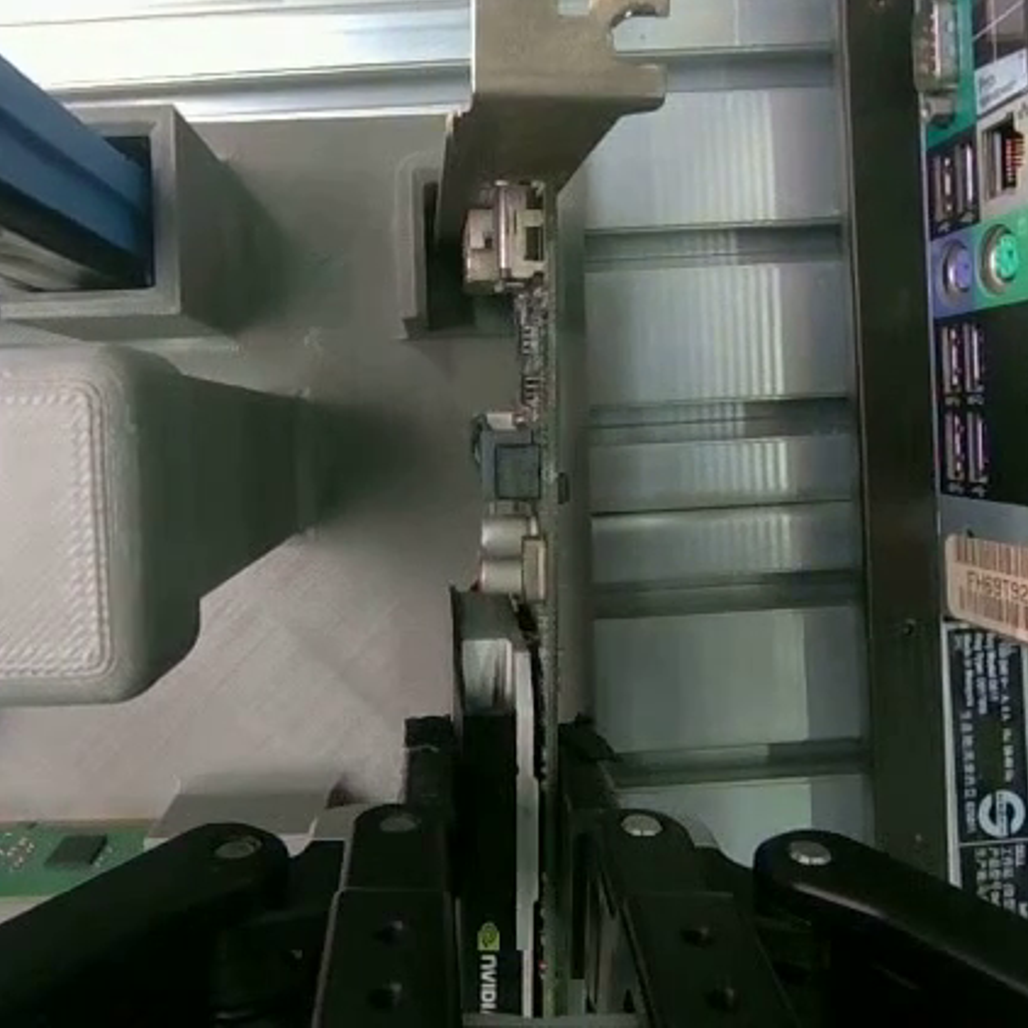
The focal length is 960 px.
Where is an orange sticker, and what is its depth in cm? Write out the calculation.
Location: (1004, 588)
Edges: (1003, 544), (1003, 634)
Span in the image = 634 - 544 = 90 px
True span ≈ 1.7 cm
Depth = focal length · true span / span in the image = 960 · 1.7 / 90 = 18.1 cm
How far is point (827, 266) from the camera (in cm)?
21.8
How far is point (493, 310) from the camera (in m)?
0.209
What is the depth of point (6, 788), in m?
0.213
